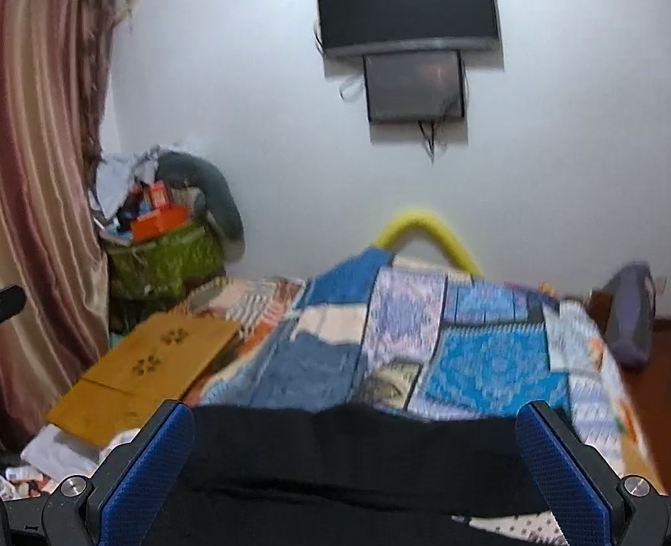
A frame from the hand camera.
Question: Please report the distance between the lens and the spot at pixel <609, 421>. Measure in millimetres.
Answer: 449 millimetres.

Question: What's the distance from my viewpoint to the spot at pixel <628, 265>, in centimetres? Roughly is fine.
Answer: 135 centimetres.

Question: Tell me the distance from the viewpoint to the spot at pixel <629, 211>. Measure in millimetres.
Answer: 1327 millimetres.

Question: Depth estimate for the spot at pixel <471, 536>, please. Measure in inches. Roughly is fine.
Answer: 12 inches.

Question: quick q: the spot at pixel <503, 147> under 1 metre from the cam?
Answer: No.

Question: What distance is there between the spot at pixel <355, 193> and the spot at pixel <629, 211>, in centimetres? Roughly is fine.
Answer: 129 centimetres.

